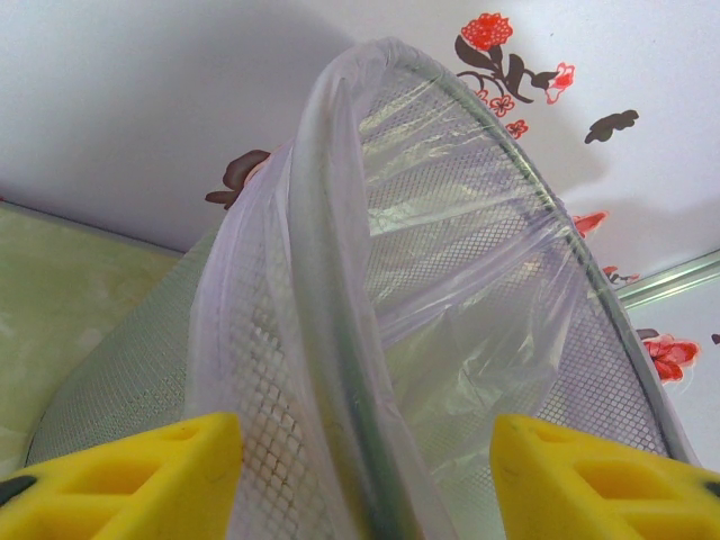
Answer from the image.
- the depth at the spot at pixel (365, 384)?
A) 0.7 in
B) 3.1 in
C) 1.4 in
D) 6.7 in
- B
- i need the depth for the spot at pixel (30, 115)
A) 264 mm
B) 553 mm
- A
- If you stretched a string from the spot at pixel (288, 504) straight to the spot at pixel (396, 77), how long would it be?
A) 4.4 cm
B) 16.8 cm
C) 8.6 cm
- B
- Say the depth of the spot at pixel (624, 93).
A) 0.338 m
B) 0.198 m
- A
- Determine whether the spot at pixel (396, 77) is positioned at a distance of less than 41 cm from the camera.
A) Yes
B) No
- A
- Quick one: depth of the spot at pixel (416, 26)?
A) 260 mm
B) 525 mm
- A
